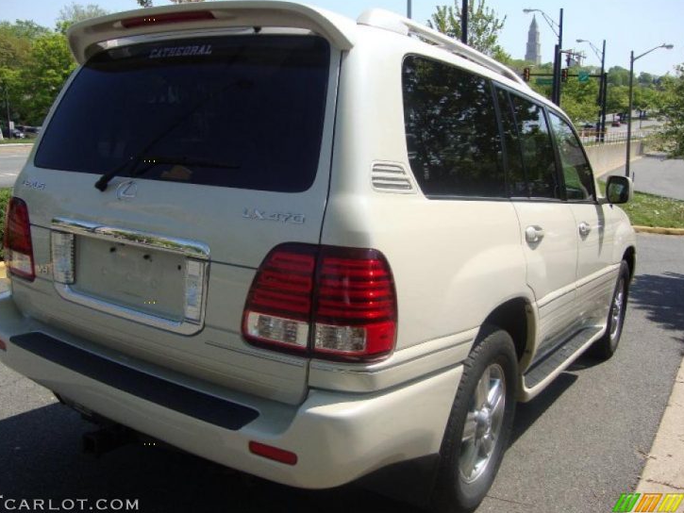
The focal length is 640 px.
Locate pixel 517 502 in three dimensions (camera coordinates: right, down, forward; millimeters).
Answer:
(849, 1190, 3108)

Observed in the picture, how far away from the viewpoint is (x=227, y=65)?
2.45 meters

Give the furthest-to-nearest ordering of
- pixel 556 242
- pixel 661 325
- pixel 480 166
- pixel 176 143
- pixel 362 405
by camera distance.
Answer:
pixel 661 325, pixel 556 242, pixel 480 166, pixel 176 143, pixel 362 405

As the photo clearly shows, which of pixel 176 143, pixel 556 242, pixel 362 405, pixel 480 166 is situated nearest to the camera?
pixel 362 405

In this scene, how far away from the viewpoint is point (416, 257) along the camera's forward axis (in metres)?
2.23

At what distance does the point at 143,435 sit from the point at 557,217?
243cm

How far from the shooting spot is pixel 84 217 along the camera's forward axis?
256cm

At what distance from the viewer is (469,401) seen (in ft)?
8.51

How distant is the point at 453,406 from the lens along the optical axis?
2510mm

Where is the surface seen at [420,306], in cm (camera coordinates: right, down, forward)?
(27, 17, 224)

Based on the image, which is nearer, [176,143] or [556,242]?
[176,143]

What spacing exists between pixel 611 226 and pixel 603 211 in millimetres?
236

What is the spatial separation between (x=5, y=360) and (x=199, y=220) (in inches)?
49.8

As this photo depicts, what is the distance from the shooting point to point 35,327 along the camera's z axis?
112 inches

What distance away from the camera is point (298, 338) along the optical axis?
210 cm

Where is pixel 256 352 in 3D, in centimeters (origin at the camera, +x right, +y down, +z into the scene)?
(-29, 32, 216)

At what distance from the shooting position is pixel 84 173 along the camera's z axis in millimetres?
2670

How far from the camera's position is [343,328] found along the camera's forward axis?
6.78 feet

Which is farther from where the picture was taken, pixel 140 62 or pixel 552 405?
pixel 552 405

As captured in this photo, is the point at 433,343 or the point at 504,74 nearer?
the point at 433,343

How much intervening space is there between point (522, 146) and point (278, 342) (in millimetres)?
1962

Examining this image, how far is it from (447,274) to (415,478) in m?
0.78

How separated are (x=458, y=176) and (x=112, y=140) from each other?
148cm
